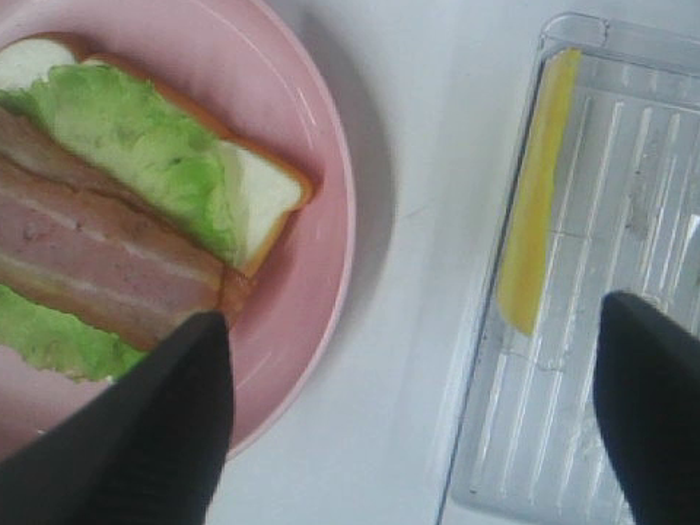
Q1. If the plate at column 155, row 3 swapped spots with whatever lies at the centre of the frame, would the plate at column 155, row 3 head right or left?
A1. right

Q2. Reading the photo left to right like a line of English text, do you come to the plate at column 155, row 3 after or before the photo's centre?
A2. before

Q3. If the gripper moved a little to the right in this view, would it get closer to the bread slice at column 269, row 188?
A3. no

